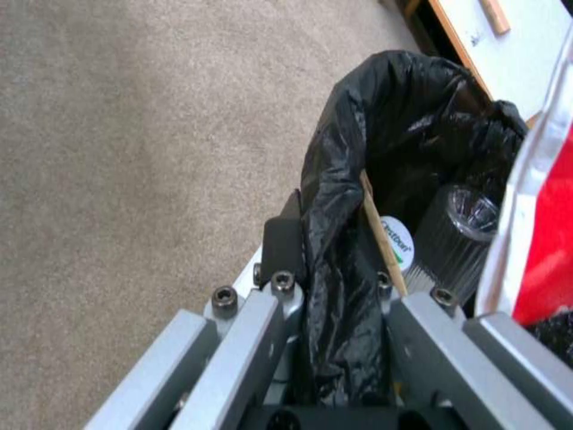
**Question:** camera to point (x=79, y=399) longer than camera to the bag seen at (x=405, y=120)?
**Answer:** Yes.

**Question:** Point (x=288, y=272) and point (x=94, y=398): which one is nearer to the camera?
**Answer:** Point (x=288, y=272), by the look of it.

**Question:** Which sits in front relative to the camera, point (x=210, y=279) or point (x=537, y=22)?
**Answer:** Point (x=210, y=279) is closest.

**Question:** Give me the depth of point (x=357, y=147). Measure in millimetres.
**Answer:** 116 millimetres or so.

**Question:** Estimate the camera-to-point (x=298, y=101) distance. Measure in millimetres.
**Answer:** The camera is 623 millimetres from point (x=298, y=101).

